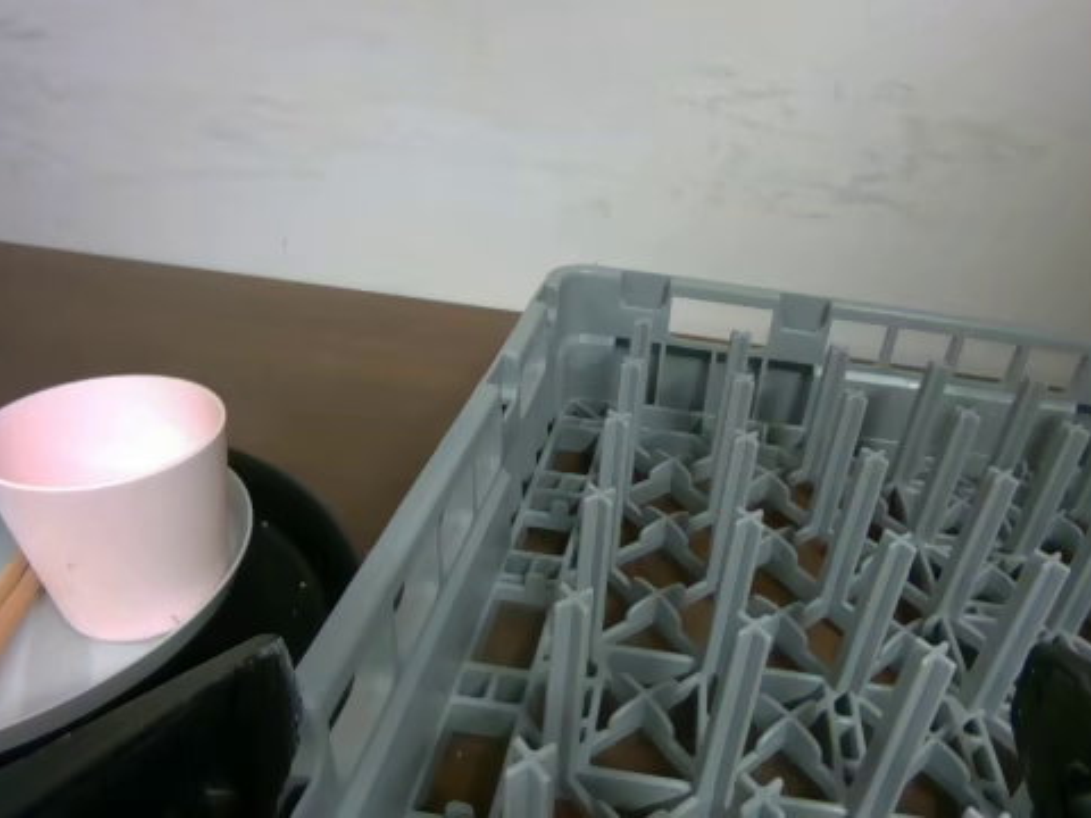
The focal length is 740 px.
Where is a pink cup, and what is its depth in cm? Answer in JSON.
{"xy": [98, 457], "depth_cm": 28.7}
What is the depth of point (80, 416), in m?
0.28
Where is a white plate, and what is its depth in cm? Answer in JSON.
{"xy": [64, 671], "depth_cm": 27.3}
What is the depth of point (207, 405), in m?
0.28
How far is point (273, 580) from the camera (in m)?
0.33
